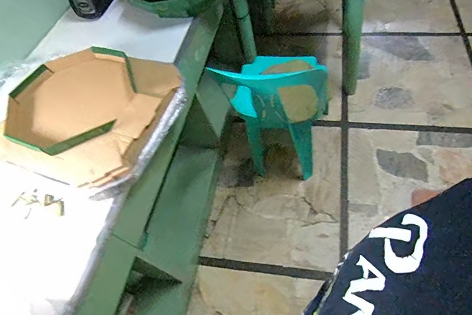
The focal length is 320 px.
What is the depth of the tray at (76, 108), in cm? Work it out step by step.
Edges: (3, 131), (131, 74)
True size ≈ 37.4 cm
Size in the image = √((131 - 3)² + (131 - 74)²) = 140 px
Distance = focal length × true size / size in the image = 320 × 37.4 / 140 = 85.5 cm
